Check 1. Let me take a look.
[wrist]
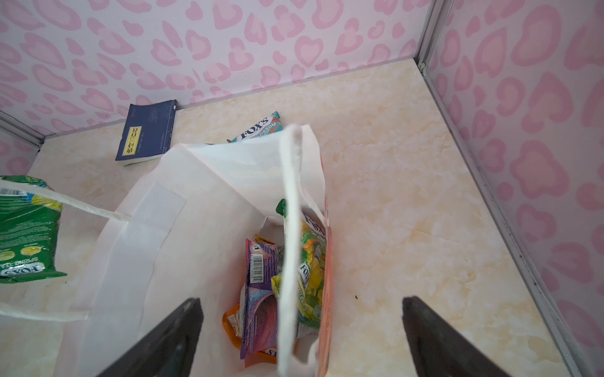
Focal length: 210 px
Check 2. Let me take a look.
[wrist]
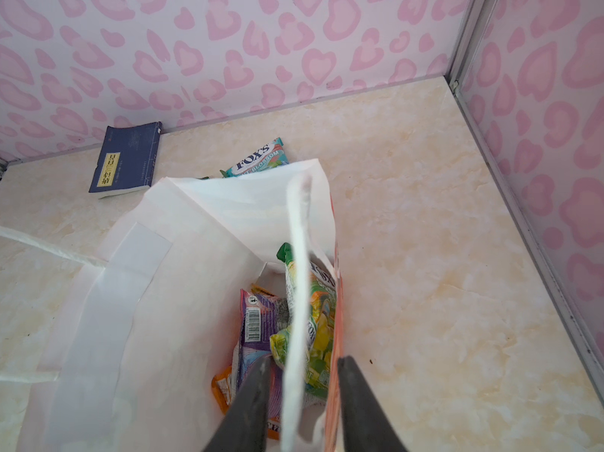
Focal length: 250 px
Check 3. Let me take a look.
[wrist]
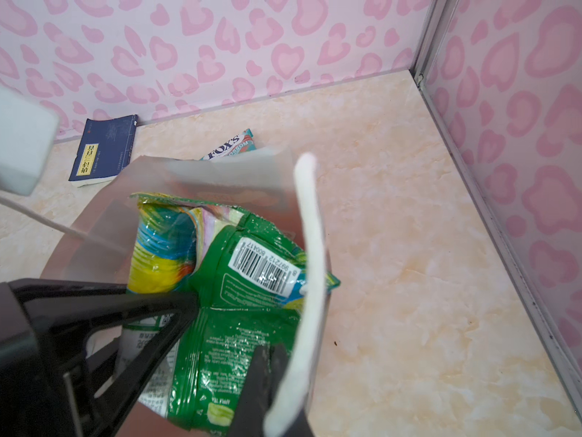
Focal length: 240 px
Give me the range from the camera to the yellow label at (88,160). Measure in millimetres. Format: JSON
{"answer_mm": 534}
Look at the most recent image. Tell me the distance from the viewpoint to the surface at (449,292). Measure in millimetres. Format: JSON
{"answer_mm": 370}
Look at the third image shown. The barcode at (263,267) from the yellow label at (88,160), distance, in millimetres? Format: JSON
{"answer_mm": 637}
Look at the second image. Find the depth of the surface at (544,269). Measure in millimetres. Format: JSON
{"answer_mm": 388}
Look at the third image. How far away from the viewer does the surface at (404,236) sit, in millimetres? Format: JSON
{"answer_mm": 411}
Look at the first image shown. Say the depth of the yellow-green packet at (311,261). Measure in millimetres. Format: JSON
{"answer_mm": 259}
